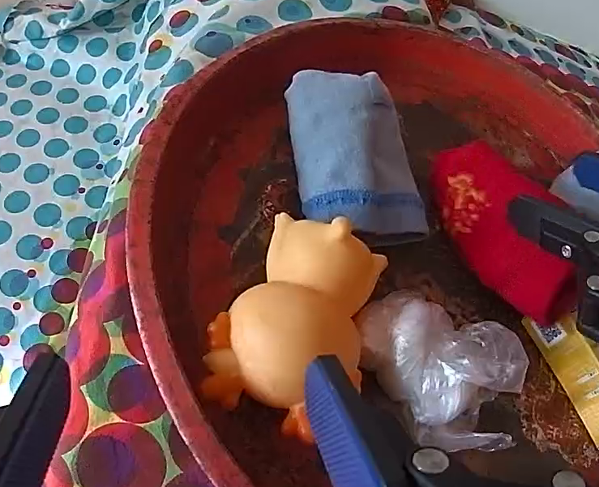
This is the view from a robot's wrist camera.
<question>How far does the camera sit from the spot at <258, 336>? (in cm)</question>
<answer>around 16.5 centimetres</answer>
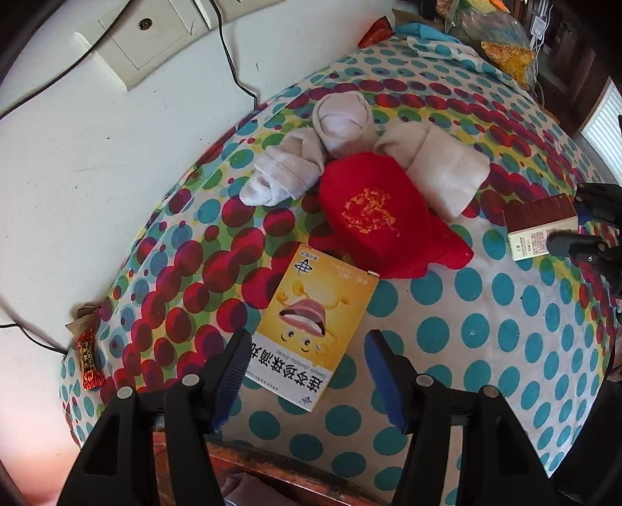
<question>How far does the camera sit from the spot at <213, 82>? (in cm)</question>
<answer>around 15.9 centimetres</answer>
